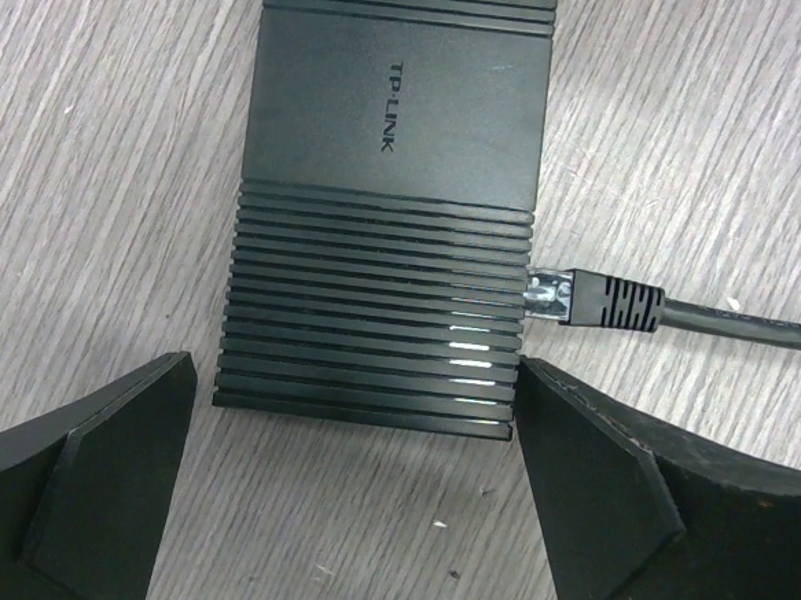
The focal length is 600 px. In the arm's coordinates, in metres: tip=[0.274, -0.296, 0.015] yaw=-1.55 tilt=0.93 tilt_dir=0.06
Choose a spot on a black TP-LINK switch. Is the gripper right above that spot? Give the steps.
Black TP-LINK switch: at (393, 165)
Where the gripper would land: (349, 369)
Gap right in the image ≈ 0.011 m
Gap up in the image ≈ 0.045 m
Image right, in the arm's axes = (cos(yaw), sin(yaw)) = (cos(-1.55), sin(-1.55)) = (0.021, -1.000)
Image up, in the arm's axes = (-sin(yaw), cos(yaw)) = (1.000, 0.021)
Move = gap right · image right + gap up · image up = 0.011 · (0.021, -1.000) + 0.045 · (1.000, 0.021) = (0.045, -0.010) m
New position = tip + move = (0.274, -0.296) + (0.045, -0.010) = (0.319, -0.306) m
Distance to move = √(0.045² + (-0.010)²) = 0.046 m
Lined up (within 0.02 m)? 0.046 ≥ 0.02, so no
